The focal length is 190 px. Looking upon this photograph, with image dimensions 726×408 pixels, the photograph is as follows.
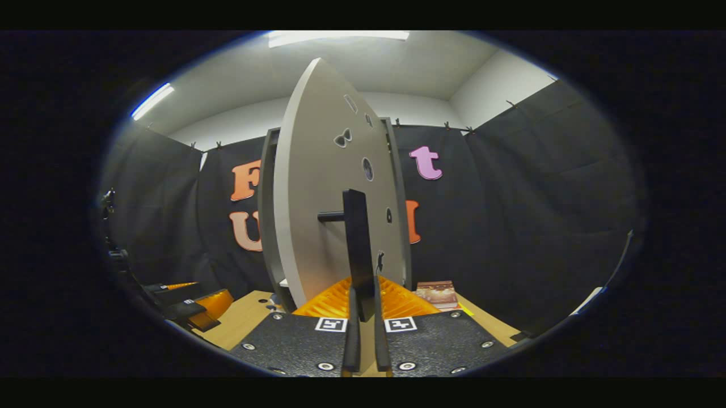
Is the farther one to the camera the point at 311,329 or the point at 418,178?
the point at 418,178

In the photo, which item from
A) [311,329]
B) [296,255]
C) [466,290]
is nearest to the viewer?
[311,329]

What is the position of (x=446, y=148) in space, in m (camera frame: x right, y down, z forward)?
(0.509, -0.422, 0.971)

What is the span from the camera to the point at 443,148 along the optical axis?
38.21 inches

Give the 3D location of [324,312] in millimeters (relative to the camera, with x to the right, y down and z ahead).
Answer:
(-22, 64, 81)

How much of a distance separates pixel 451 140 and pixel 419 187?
0.450 m

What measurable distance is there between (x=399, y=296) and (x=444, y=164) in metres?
1.027

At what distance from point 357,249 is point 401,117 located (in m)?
1.869

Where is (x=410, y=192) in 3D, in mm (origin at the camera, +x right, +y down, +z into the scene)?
(247, -97, 923)

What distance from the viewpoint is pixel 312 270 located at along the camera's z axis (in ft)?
0.362

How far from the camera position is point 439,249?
886 millimetres

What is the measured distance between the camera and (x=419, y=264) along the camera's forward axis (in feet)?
2.857

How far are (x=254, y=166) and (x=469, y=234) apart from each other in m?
1.356

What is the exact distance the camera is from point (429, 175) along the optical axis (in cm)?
94.1

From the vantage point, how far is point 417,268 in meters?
0.867

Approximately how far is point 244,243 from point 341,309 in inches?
40.48

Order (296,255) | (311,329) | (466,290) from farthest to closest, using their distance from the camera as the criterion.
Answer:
(466,290) > (296,255) > (311,329)

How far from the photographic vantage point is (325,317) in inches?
3.01

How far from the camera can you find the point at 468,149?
0.963 metres

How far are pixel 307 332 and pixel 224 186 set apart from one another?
1.228m

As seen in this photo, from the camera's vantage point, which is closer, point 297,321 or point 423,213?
point 297,321

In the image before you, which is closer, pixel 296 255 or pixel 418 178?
pixel 296 255

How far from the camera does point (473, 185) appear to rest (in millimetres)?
937
